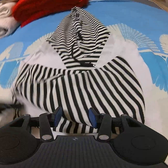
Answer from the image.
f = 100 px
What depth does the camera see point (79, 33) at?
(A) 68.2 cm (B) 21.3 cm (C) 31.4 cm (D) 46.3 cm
(C) 31.4 cm
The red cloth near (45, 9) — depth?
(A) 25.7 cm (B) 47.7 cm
(B) 47.7 cm
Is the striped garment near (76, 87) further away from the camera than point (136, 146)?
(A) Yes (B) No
(A) Yes
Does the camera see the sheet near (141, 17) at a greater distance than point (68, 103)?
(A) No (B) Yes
(B) Yes
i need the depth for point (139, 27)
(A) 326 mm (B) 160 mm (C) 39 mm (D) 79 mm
(A) 326 mm
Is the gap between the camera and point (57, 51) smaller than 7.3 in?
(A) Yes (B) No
(B) No
